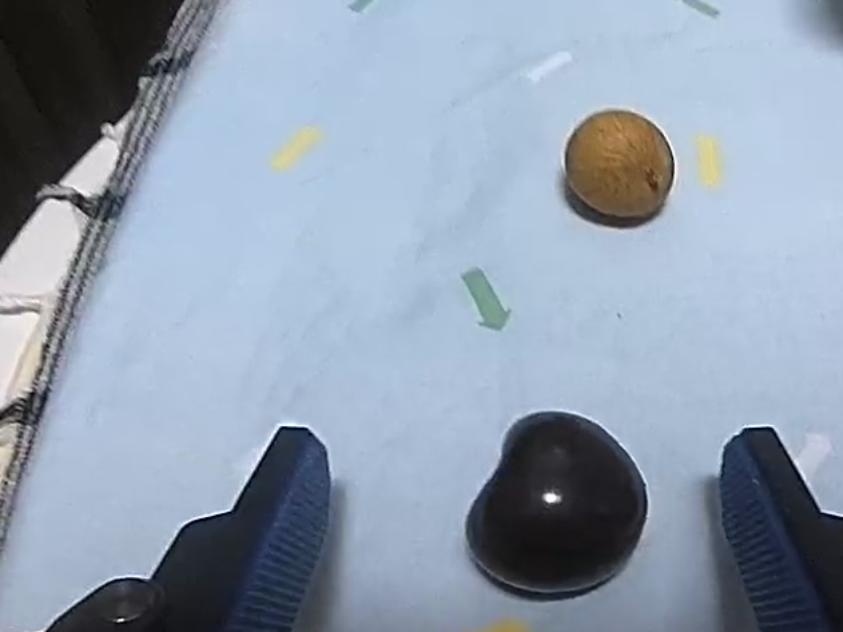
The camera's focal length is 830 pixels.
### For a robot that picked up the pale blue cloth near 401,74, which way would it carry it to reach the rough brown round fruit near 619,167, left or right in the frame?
right

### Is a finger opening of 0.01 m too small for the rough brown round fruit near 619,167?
Yes

